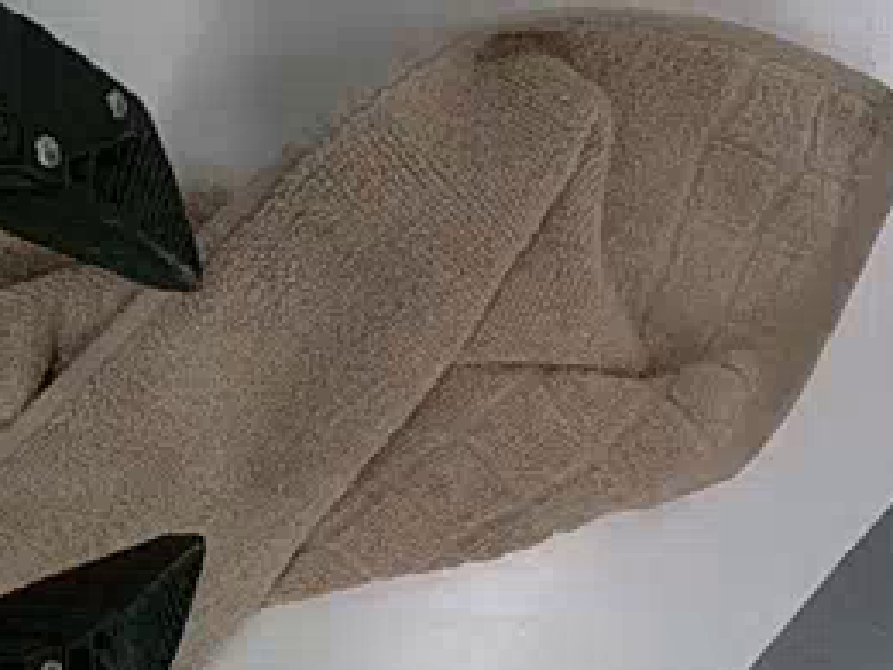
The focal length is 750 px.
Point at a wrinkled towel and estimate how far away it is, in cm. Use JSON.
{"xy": [489, 352], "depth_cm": 22.4}
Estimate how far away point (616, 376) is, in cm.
24.0
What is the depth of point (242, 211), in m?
0.196
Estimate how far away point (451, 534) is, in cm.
24.4
